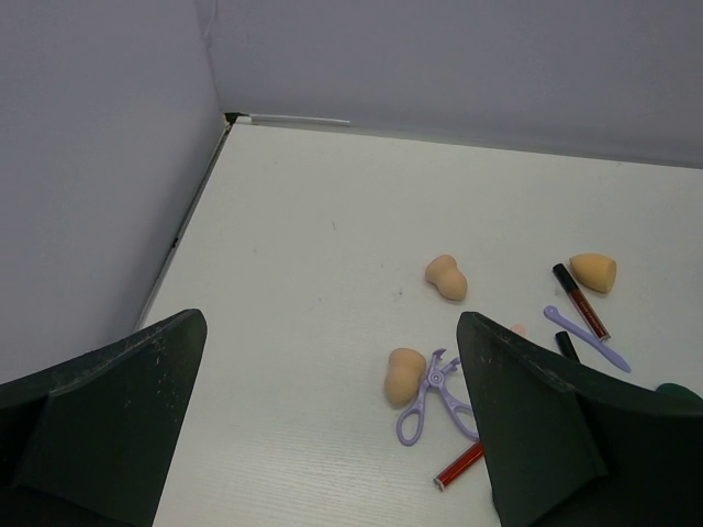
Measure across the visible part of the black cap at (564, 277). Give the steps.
Real size ≈ 3.6 cm
Edges: (556, 264), (573, 290)
Size in pixels = √((573 − 556)² + (290 − 264)²) = 31 px
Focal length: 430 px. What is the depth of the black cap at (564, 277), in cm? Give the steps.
Depth = focal length × real size ÷ size in pixels = 430 × 3.6 ÷ 31 = 49.9 cm
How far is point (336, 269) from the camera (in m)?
0.527
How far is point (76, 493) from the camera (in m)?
0.079
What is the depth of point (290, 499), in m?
0.385
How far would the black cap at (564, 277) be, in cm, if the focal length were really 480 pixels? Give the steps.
Depth = focal length × real size ÷ size in pixels = 480 × 3.6 ÷ 31 = 55.7 cm
